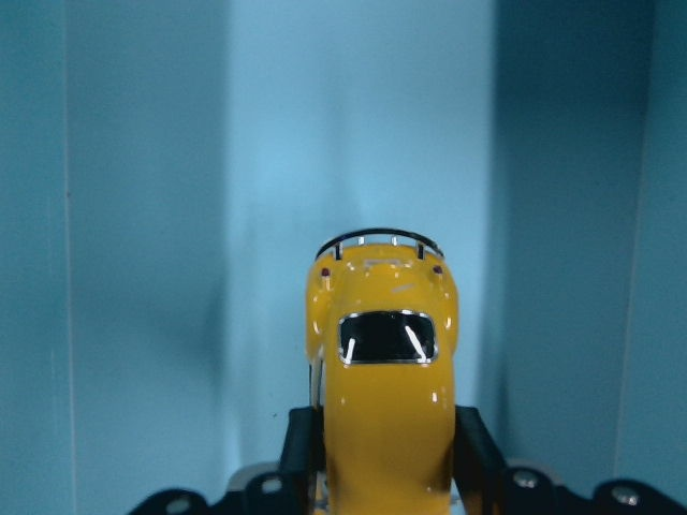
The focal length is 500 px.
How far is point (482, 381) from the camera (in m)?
0.203
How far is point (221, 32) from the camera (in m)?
0.182
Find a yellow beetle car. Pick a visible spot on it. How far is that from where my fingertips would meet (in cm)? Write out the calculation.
Where the fingertips would meet: at (382, 437), depth ≈ 16.0 cm
Yellow beetle car: at (382, 294), depth ≈ 13.8 cm
Forward = object depth - fingertip depth = 13.8 - 16.0 = -2.2 cm
Right of the fingertips ≈ -0.2 cm
Down from the fingertips ≈ -4.7 cm
Straight-line distance = √(forward² + right² + down²) = √((-2.2)² + (-0.2)² + (-4.7)²) = 5.2 cm
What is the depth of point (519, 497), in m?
0.105
